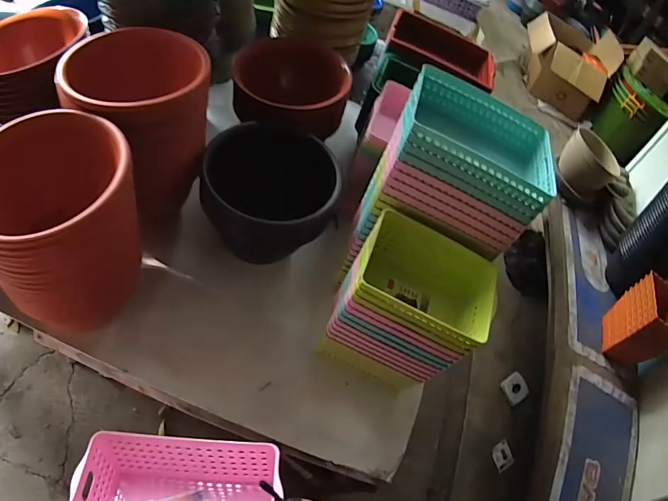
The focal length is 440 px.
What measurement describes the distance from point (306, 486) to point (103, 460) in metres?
0.911

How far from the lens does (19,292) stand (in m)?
0.664

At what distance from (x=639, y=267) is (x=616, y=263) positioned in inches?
7.68

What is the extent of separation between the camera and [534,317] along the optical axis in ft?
6.415

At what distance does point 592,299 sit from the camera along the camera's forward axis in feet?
4.756

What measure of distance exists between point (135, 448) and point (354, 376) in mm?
578

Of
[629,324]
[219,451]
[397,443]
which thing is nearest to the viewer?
[219,451]

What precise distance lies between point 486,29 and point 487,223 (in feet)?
11.010

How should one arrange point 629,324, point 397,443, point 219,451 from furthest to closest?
point 629,324, point 397,443, point 219,451

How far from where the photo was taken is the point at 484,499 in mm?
1426

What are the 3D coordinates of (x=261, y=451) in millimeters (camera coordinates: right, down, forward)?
(-93, 276, 556)

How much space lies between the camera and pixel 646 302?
1.172 m

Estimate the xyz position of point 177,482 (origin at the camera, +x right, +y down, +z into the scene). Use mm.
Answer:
(-224, 344, 557)

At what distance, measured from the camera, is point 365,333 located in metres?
0.864

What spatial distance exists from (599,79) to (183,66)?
9.708 ft

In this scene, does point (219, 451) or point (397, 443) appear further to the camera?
point (397, 443)

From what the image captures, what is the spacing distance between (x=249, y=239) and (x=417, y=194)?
0.363 meters

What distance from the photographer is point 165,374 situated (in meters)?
0.901

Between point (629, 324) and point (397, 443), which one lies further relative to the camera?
point (629, 324)

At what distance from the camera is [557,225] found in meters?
1.589

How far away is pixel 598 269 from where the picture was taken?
1575mm

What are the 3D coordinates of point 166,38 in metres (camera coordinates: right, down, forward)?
(-0.307, -0.445, 0.778)
